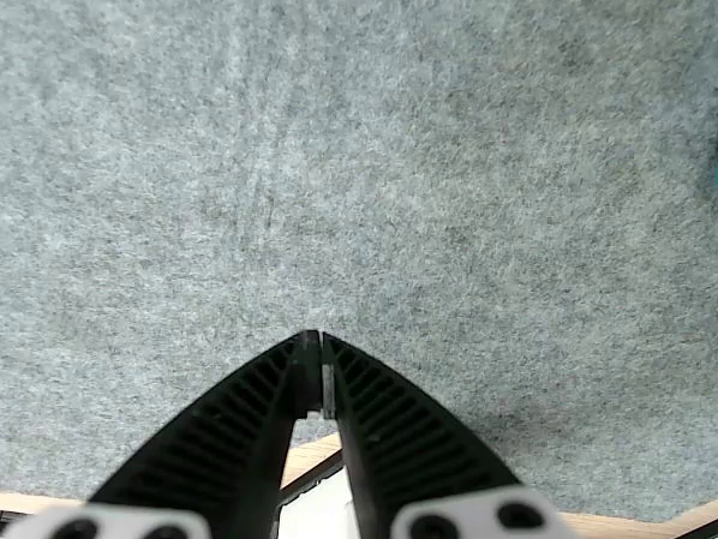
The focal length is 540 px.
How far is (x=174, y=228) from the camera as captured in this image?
198mm

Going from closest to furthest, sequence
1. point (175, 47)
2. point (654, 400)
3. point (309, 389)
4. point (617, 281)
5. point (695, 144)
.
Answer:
1. point (309, 389)
2. point (175, 47)
3. point (695, 144)
4. point (617, 281)
5. point (654, 400)

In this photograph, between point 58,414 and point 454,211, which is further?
point 58,414

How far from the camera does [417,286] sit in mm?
218

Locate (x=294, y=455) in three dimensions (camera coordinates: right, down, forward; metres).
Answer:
(-0.032, 0.093, 0.273)

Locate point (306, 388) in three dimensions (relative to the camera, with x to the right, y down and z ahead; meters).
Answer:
(-0.012, 0.027, 0.123)

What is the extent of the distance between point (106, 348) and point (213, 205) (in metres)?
0.085

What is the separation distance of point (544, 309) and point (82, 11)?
0.195m

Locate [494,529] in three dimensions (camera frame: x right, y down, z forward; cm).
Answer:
(1.7, 3.4, 7.2)

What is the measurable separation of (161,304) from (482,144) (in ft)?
0.449

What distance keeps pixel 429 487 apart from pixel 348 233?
0.129 m

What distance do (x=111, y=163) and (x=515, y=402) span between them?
198 millimetres

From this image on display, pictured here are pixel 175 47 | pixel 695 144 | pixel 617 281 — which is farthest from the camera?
pixel 617 281

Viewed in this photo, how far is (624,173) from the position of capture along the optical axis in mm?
196

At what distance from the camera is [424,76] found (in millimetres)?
174

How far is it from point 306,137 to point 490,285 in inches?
3.69

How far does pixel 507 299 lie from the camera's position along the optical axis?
8.78 inches

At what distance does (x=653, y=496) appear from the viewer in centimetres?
29.8

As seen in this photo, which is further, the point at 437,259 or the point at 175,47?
the point at 437,259

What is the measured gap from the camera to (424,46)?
16.9 centimetres

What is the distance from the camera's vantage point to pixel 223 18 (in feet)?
0.528

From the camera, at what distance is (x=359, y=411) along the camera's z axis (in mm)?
103

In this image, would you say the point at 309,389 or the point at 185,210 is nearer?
the point at 309,389
